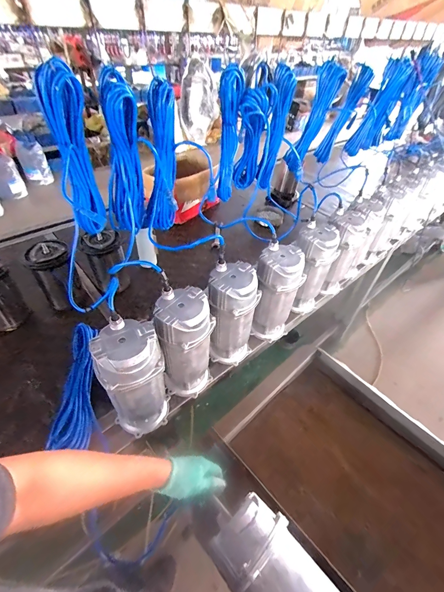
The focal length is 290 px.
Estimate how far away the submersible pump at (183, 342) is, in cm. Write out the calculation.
Opposite edges: (172, 289), (194, 397)
True span ≈ 27.4 cm
Span in pixels = √((194 - 172)² + (397 - 289)²) = 110 px
Distance from the camera = focal length × true span / span in pixels = 290 × 27.4 / 110 = 72.2 cm
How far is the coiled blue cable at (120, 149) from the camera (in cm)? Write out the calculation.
Opposite edges: (115, 69), (129, 231)
True span ≈ 40.2 cm
Span in pixels = √((129 - 115)² + (231 - 69)²) = 163 px
Distance from the camera = focal length × true span / span in pixels = 290 × 40.2 / 163 = 71.5 cm
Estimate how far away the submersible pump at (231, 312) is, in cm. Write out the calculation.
Opposite edges: (233, 263), (237, 364)
True span ≈ 27.8 cm
Span in pixels = √((237 - 233)² + (364 - 263)²) = 101 px
Distance from the camera = focal length × true span / span in pixels = 290 × 27.8 / 101 = 79.8 cm
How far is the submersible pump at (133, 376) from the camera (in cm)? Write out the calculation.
Opposite edges: (113, 314), (148, 433)
True span ≈ 27.7 cm
Span in pixels = √((148 - 113)² + (433 - 314)²) = 124 px
Distance from the camera = focal length × true span / span in pixels = 290 × 27.7 / 124 = 64.8 cm
